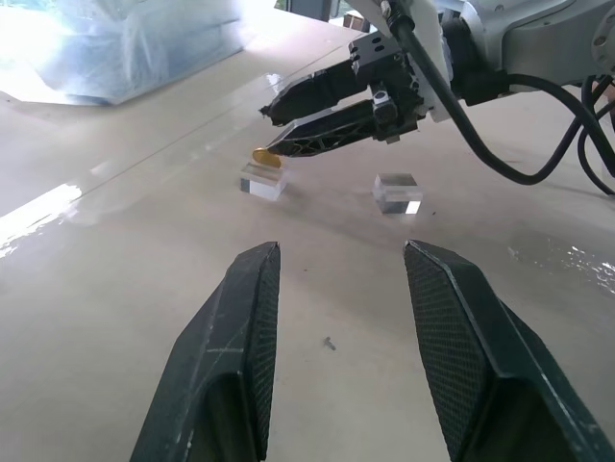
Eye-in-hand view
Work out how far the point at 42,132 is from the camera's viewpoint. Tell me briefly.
It's 32.8cm away.
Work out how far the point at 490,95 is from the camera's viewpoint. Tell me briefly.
It's 23.0cm away.
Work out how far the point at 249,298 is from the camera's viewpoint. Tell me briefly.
It's 7.1cm away.
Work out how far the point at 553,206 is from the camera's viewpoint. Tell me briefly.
It's 31.8cm away.
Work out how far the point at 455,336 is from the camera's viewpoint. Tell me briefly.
It's 7.1cm away.
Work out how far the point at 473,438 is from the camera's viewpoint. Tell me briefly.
It's 6.6cm away.
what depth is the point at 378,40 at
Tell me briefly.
Roughly 22.8cm from the viewpoint.
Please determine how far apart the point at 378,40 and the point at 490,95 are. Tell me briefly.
roughly 7.6cm
